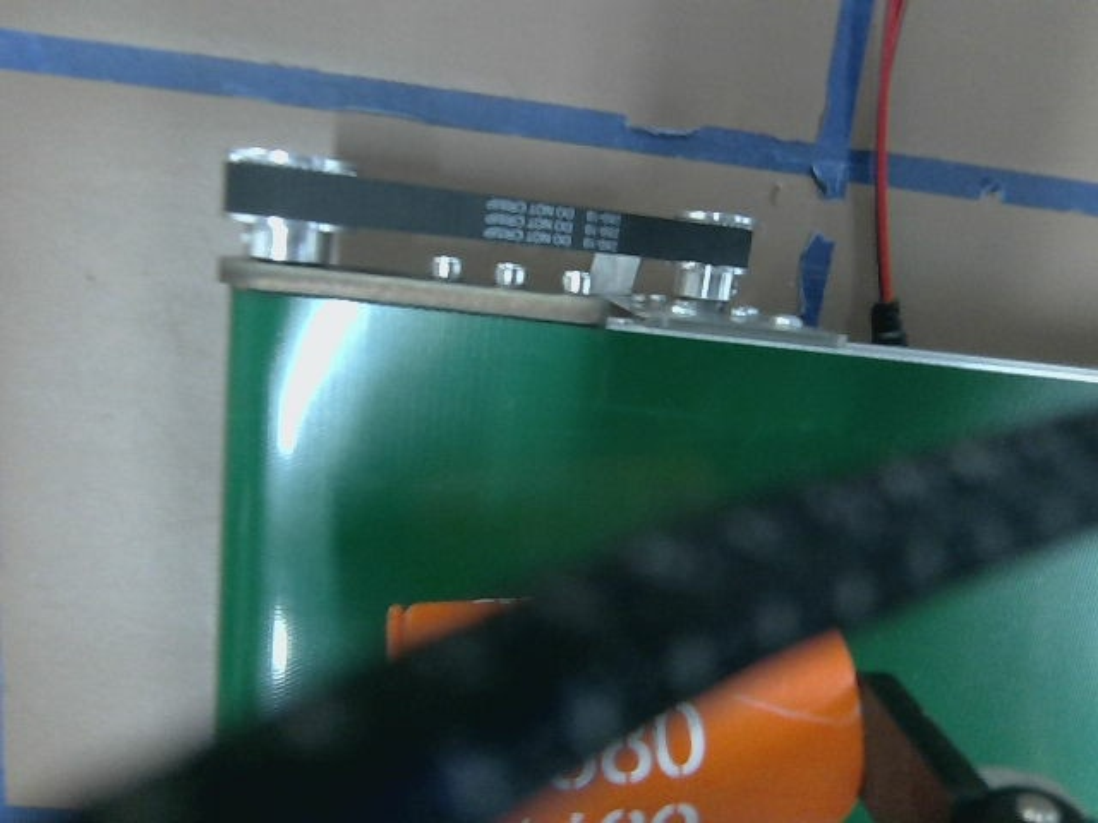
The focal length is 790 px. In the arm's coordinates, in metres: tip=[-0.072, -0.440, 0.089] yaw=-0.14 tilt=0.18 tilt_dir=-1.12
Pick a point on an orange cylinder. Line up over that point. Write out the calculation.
Orange cylinder: at (764, 750)
Spot straight below the gripper: (615, 698)
Error right in the image ≈ 0.022 m
Error up in the image ≈ 0.005 m (measured parallel to the ground, though from here the point appears below the landing spot)
Image right, in the arm's axes = (cos(yaw), sin(yaw)) = (cos(-0.14), sin(-0.14)) = (0.990, -0.140)
Image up, in the arm's axes = (-sin(yaw), cos(yaw)) = (0.140, 0.990)
Move = error right · image right + error up · image up = 0.022 · (0.990, -0.140) + 0.005 · (0.140, 0.990) = (0.022, 0.002) m
Target = tip + move = (-0.072, -0.440) + (0.022, 0.002) = (-0.050, -0.438) m
Length of the move = √(0.022² + 0.002²) = 0.022 m
Lined up before moving (within 0.02 m)? 0.022 ≥ 0.02, so no
